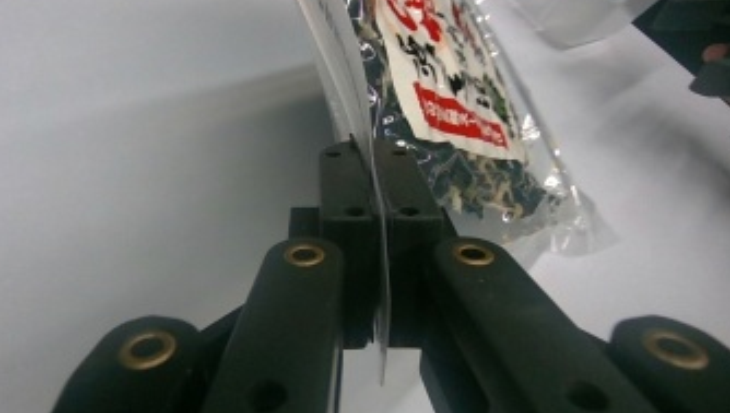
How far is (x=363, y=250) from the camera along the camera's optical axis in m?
0.087

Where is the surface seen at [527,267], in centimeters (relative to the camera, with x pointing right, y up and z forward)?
(7.9, -3.0, 23.8)

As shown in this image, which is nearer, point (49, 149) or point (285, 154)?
point (49, 149)

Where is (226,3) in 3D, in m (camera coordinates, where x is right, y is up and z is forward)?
(-0.075, 0.110, 0.248)

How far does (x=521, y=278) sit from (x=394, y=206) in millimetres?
27

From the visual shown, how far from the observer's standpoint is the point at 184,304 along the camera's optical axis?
15.0 centimetres

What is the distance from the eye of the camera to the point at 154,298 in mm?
147

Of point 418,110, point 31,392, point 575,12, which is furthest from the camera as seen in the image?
point 575,12

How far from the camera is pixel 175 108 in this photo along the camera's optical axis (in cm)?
19.4

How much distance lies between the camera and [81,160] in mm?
161

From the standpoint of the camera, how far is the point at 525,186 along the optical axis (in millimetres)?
202

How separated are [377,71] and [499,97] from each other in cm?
8.1

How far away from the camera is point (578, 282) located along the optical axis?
25.0cm

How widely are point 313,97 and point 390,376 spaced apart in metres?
0.138

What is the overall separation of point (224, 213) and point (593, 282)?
0.192m

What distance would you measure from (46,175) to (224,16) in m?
0.130

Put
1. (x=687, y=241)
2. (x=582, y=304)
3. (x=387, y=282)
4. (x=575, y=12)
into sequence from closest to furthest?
(x=387, y=282)
(x=582, y=304)
(x=687, y=241)
(x=575, y=12)

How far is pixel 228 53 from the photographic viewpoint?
22.7 cm

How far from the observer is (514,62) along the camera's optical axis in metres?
0.363

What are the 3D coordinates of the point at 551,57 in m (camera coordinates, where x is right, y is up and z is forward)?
(0.153, 0.123, 0.399)

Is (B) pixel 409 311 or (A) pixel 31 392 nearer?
(B) pixel 409 311

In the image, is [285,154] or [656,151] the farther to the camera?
[656,151]

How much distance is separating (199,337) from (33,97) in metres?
0.158
